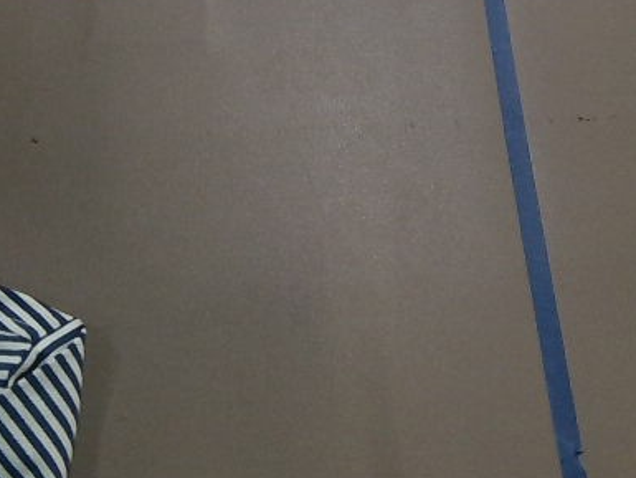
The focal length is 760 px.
1. what is distance of the point at (466, 430) to the camera
Reply in plain English.
Its depth is about 12.0 in.
2. Report the depth value at the point at (542, 237). Reply in plain English.
About 13.2 in.
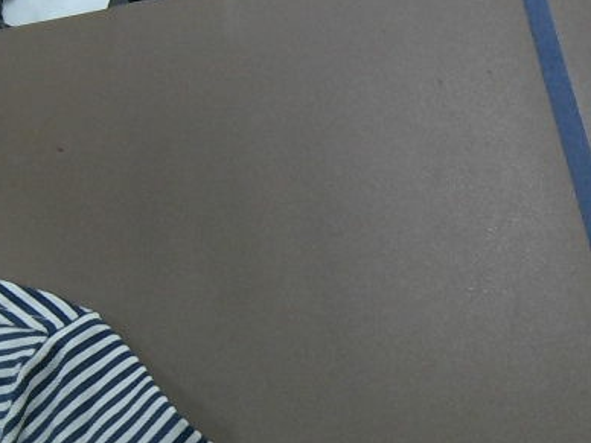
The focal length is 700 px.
3. what is distance of the point at (191, 341) to the camera
Reply in plain English.
Its depth is about 10.5 in.
4. Report the depth value at the point at (279, 194). Reply in plain English.
About 11.4 in.
